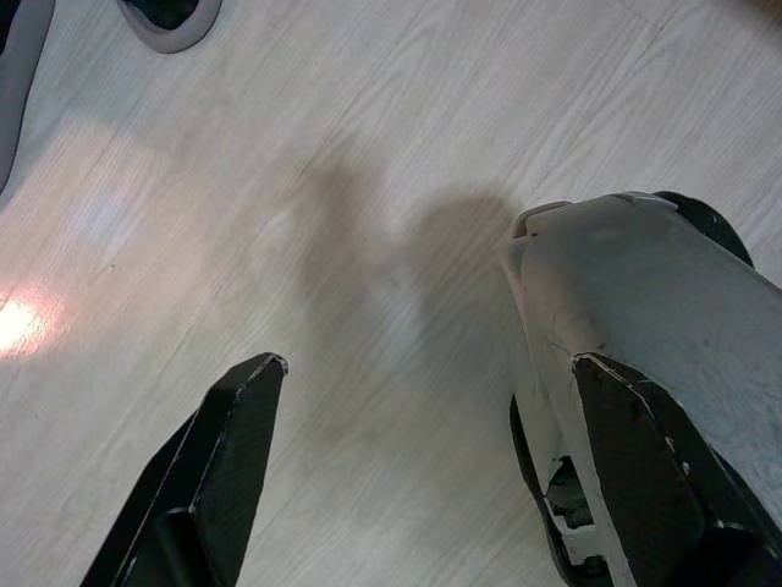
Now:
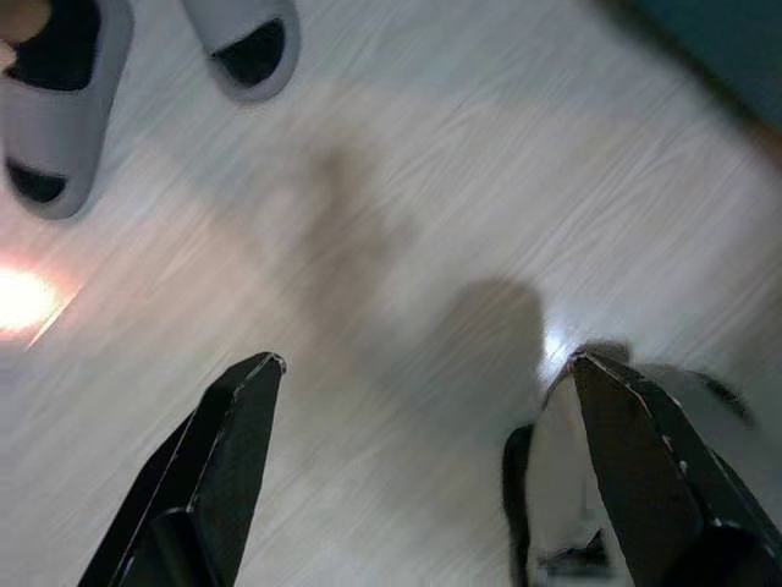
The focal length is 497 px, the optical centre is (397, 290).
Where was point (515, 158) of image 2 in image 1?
[484, 70]
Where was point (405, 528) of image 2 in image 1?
[408, 511]
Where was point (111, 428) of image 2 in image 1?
[70, 436]
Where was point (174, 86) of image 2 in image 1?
[90, 42]
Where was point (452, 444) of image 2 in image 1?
[451, 409]
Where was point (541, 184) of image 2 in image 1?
[518, 95]
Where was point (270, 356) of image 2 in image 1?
on the gripper
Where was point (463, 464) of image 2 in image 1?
[466, 430]
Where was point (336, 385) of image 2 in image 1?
[311, 357]
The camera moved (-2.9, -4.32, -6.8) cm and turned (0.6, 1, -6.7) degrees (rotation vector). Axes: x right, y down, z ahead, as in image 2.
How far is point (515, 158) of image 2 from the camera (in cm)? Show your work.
In image 1: (484, 70)
Lens distortion: small
Corrected for the turn = (484, 70) rotated by (-0.6, -1, 6.7) degrees = (499, 88)
Disparity in y = 88 - 158 = -70 px
Pixels from centre = 88 - 290 = -202 px
Depth = (focal length * move down - pixels from centre * move ahead) / disparity = (497 * (-4.32) - (-202) * (-6.8)) / (-70) = (-2147.04 - 1373.6) / (-70) = -3520.64 / (-70) = 50.3 cm
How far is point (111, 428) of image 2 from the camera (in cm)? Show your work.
In image 1: (70, 436)
Lens distortion: small
Corrected for the turn = (70, 436) rotated by (-0.6, -1, 6.7) degrees = (41, 403)
Disparity in x = 41 - 111 = -70 px
Pixels from centre = 41 - 397 = -356 px
Depth = (focal length * move right - pixels from centre * move ahead) / disparity = (497 * (-2.9) - (-356) * (-6.8)) / (-70) = (-1441.3 - 2420.8) / (-70) = -3862.1 / (-70) = 55.2 cm
